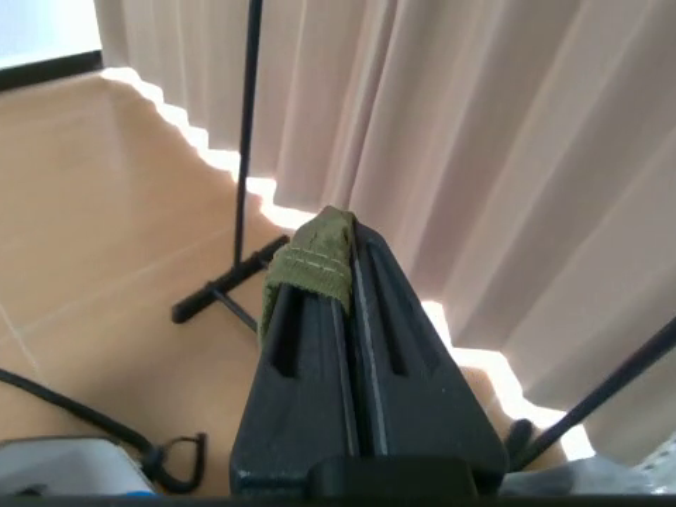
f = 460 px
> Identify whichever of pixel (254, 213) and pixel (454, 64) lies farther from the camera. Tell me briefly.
Farther: pixel (254, 213)
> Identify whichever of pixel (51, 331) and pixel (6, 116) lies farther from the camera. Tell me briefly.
Farther: pixel (6, 116)
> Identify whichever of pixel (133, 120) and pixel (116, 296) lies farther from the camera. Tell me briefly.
Farther: pixel (133, 120)
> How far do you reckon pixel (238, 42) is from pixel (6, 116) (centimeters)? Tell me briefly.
Close to 96.2 centimeters.
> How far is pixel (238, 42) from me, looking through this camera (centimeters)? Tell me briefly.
Depth: 105.2 centimeters.
